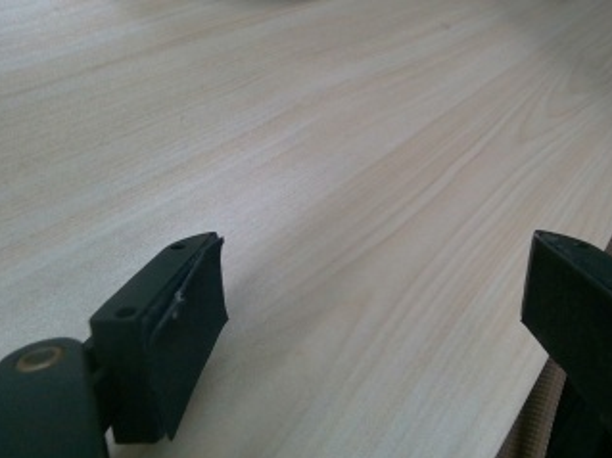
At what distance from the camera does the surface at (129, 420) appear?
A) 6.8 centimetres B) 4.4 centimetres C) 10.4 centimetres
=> A)
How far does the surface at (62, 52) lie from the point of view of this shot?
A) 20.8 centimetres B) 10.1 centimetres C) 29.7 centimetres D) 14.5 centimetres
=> D)
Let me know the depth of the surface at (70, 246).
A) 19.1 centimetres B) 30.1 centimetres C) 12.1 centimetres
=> C)
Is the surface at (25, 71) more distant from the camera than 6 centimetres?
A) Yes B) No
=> A)
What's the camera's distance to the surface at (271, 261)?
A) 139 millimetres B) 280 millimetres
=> A)
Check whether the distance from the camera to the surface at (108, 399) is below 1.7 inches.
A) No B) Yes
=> A)
